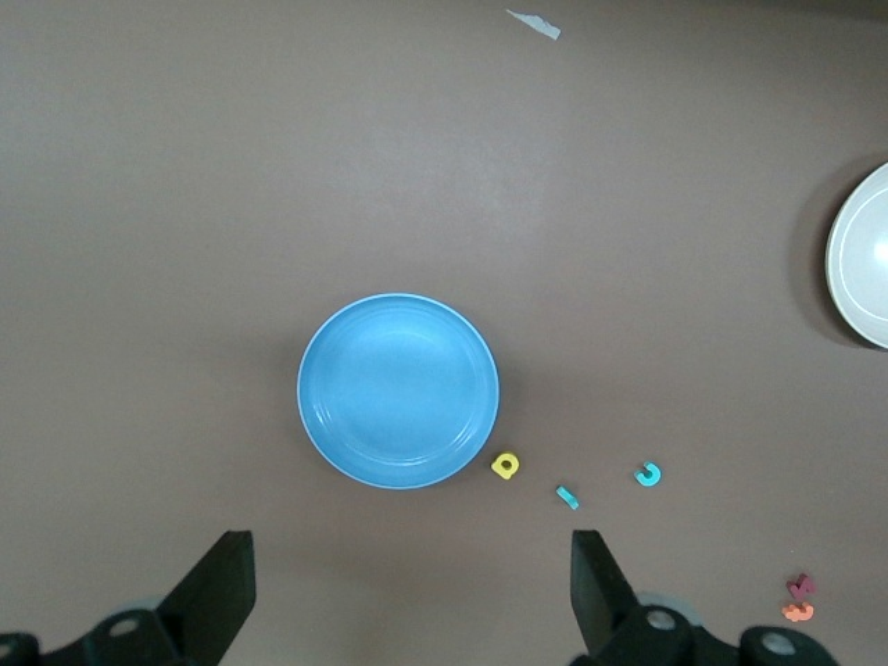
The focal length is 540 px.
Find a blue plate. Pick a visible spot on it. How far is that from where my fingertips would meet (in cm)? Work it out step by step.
Where the fingertips would meet: pixel (414, 542), depth ≈ 16.4 cm
Blue plate: pixel (396, 385), depth ≈ 54.7 cm
Ahead = object depth − fingertip depth = 54.7 − 16.4 = 38.3 cm
Right of the fingertips ≈ -4.3 cm
Down from the fingertips ≈ -1.6 cm
Total distance = √(ahead² + right² + down²) = √(38.3² + (-4.3)² + (-1.6)²) = 38.6 cm
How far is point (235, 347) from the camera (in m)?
0.54
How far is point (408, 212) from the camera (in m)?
0.53
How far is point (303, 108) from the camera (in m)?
0.51
